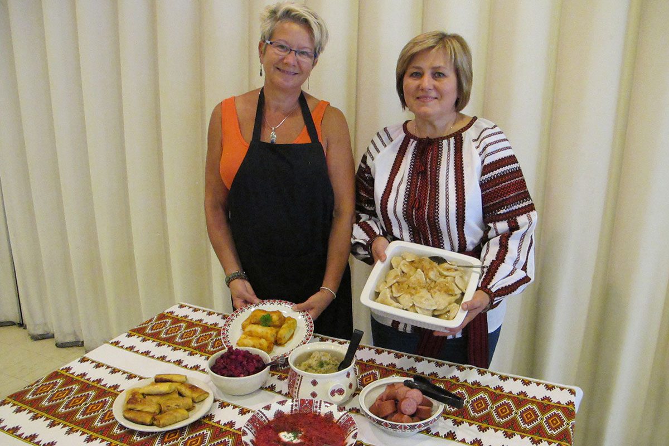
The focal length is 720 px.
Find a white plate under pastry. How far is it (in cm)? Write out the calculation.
Location: (188, 421)
Endpoints: (113, 412), (212, 403)
Span in the image = √((212 - 113)² + (412 - 403)²) = 99 px
Physical span ≈ 24.1 cm
Depth = focal length × physical span / span in the image = 720 × 24.1 / 99 = 175.3 cm
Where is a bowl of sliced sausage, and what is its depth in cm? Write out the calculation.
Location: (398, 407)
Endpoints: (360, 395), (438, 418)
Span in the image = √((438 - 360)² + (418 - 395)²) = 81 px
Physical span ≈ 19.3 cm
Depth = focal length × physical span / span in the image = 720 × 19.3 / 81 = 171.6 cm
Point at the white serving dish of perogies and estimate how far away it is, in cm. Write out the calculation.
Location: (407, 314)
Endpoints: (362, 290), (478, 281)
Span in the image = √((478 - 362)² + (290 - 281)²) = 116 px
Physical span ≈ 31.2 cm
Depth = focal length × physical span / span in the image = 720 × 31.2 / 116 = 193.7 cm
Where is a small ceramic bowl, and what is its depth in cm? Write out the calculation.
Location: (391, 425)
Endpoints: (360, 394), (429, 426)
Span in the image = √((429 - 360)² + (426 - 394)²) = 76 px
Physical span ≈ 17.9 cm
Depth = focal length × physical span / span in the image = 720 × 17.9 / 76 = 169.6 cm
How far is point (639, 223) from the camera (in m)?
2.367
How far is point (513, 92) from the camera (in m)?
2.430
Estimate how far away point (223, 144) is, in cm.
241.4
